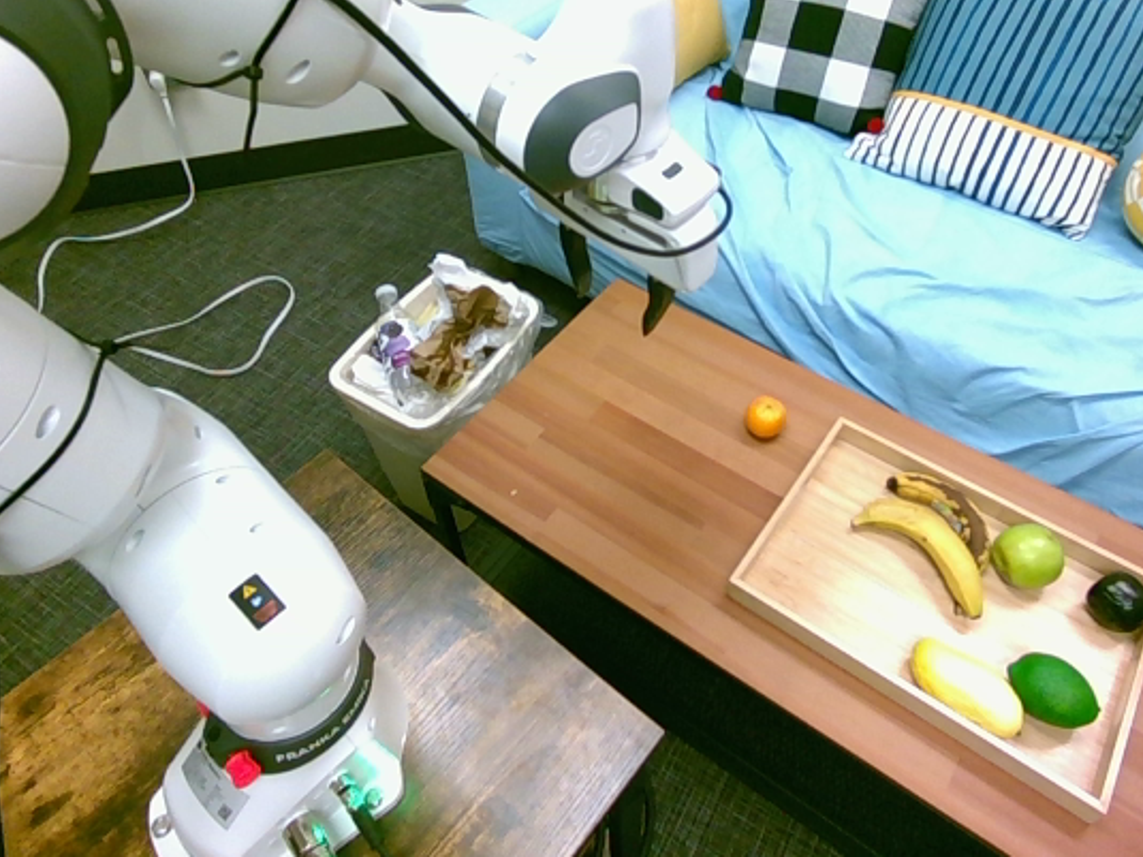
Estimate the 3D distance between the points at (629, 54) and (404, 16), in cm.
24.1
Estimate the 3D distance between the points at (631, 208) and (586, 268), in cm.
16.6
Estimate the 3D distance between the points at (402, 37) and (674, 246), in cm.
37.0
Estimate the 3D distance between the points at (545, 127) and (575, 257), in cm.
28.4
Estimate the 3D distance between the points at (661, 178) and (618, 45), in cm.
13.0
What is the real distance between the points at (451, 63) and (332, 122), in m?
0.22
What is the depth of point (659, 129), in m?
0.69
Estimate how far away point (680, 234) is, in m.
0.71
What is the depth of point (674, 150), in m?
0.72
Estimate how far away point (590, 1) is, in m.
0.61
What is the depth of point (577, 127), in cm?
58.6
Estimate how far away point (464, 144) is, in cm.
63.5
